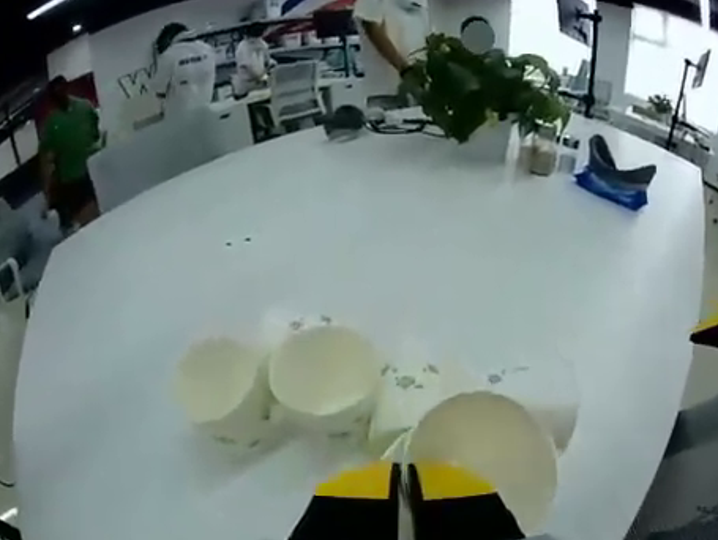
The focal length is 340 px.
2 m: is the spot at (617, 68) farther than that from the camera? Yep
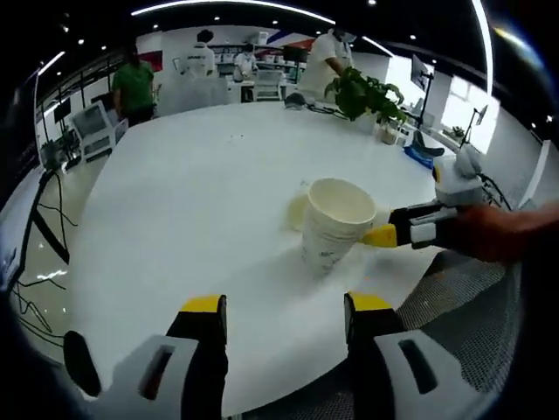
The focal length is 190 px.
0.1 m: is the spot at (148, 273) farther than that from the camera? Yep
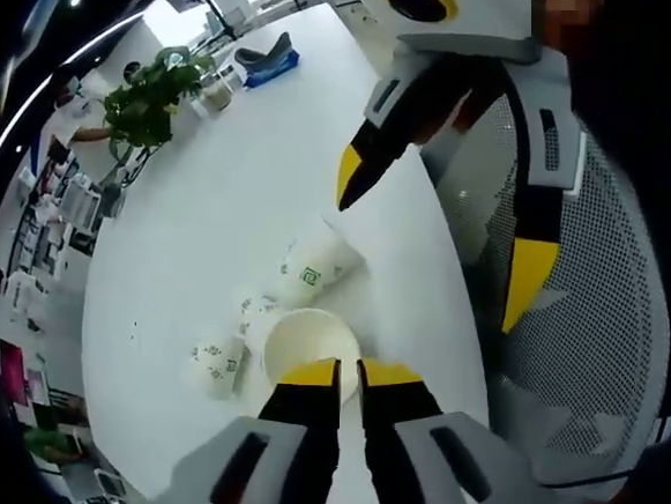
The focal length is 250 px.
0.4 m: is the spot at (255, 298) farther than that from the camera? Nope
